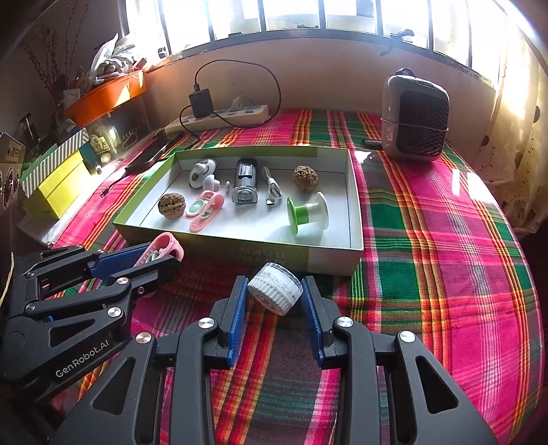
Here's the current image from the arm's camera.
1. In this picture, how far from the camera is the small white ribbed jar? Tell me briefly.
Around 103 mm.
2. What does the small white ribbed jar measure across? Tell me briefly.
26 mm or so.
3. Quick one: depth of the green-edged cardboard tray? Answer in a sentence.
The depth is 147 mm.
